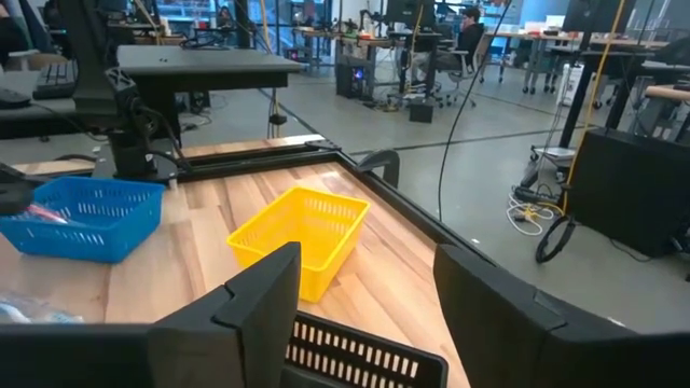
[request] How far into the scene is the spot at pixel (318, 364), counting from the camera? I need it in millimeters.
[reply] 287 mm
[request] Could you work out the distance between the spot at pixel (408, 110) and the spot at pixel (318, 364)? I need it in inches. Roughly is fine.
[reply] 174 in
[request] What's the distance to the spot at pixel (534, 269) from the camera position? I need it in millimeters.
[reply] 1741 mm
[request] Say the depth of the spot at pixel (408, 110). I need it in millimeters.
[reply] 4438 mm
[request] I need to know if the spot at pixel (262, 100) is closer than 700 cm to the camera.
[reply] Yes
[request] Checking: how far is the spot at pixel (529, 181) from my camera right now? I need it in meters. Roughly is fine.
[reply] 2.58 m
